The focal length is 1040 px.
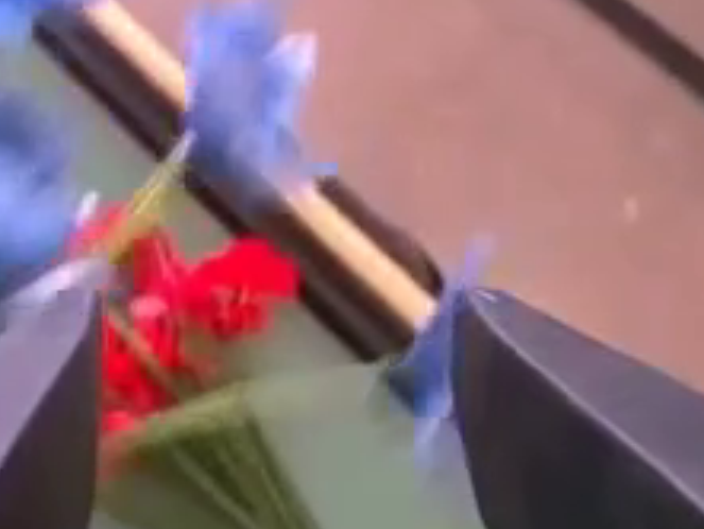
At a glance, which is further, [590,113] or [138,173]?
[590,113]

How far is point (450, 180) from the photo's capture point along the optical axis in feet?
4.88

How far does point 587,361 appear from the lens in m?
0.09

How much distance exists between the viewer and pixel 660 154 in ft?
5.19

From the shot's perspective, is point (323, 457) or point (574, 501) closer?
point (574, 501)

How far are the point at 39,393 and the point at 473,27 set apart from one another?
160.7cm

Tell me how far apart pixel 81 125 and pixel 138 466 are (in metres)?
0.16

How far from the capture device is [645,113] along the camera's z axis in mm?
1611

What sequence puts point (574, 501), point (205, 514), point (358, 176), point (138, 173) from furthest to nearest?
point (358, 176), point (138, 173), point (205, 514), point (574, 501)

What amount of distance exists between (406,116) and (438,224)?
178 millimetres

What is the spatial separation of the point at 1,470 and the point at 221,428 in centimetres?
30.6

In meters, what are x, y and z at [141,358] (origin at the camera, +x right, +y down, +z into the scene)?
(-0.074, 0.033, 0.362)

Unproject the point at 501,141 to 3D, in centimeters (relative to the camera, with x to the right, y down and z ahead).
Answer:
(21.1, -18.0, 153.4)

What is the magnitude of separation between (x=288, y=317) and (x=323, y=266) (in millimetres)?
25

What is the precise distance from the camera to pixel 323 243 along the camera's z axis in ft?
1.39

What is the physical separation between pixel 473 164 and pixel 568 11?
1.162 feet

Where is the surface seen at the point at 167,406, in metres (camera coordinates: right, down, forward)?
(-0.066, 0.050, 0.366)

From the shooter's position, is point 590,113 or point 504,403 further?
point 590,113

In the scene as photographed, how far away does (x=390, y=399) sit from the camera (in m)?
0.41

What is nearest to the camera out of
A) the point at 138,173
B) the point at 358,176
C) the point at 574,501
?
the point at 574,501

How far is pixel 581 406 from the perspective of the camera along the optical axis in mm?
83

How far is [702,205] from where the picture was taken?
61.26 inches

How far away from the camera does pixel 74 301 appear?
0.10 m
